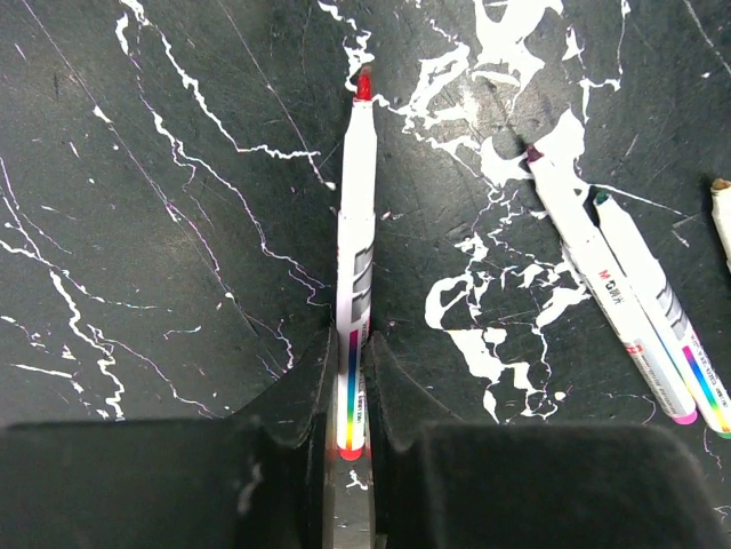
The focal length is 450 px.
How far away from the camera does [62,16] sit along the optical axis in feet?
0.320

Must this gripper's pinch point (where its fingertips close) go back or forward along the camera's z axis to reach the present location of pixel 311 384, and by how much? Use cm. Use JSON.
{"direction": "back", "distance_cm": 5.6}

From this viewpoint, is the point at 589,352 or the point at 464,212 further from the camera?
the point at 589,352

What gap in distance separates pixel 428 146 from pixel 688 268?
0.095 meters

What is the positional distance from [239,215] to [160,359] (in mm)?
62

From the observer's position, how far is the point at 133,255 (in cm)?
13.0

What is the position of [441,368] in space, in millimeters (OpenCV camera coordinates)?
(30, 32, 159)

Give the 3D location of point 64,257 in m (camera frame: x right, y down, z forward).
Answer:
(-0.085, -0.006, 0.129)

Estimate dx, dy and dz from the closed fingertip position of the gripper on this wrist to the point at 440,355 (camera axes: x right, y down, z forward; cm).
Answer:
(3.1, 0.8, 0.7)

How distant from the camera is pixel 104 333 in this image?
144mm

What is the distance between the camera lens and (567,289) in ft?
0.471

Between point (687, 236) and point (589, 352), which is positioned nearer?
point (687, 236)

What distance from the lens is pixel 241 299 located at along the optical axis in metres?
0.139

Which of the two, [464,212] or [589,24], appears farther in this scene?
[464,212]

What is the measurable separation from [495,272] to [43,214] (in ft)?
0.428

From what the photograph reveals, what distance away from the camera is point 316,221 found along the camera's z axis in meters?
0.127

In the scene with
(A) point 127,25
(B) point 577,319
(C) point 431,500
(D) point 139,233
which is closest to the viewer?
(C) point 431,500

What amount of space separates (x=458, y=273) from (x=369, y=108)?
5.8 cm

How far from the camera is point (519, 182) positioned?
0.403ft

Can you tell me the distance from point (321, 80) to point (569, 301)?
103 millimetres

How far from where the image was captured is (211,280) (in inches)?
5.34

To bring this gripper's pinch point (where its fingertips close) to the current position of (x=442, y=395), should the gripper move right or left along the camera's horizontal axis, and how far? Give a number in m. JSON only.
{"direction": "right", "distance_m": 0.033}

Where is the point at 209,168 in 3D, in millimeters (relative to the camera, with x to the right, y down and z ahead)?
(-39, -28, 117)

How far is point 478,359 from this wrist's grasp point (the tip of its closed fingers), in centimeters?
4.6

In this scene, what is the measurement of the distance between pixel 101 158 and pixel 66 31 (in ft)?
0.094

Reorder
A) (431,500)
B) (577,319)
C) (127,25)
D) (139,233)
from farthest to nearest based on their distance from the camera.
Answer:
1. (577,319)
2. (139,233)
3. (127,25)
4. (431,500)

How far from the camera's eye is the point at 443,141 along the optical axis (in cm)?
11.6
